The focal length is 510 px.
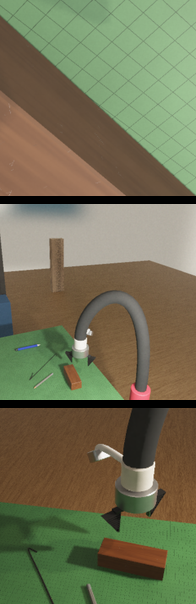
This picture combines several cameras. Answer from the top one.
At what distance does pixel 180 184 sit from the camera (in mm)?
231

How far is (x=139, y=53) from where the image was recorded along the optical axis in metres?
0.195

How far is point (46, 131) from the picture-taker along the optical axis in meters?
0.170

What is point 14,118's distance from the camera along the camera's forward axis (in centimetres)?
16.7

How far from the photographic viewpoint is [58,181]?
18.2 centimetres

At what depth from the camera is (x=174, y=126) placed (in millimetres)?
216
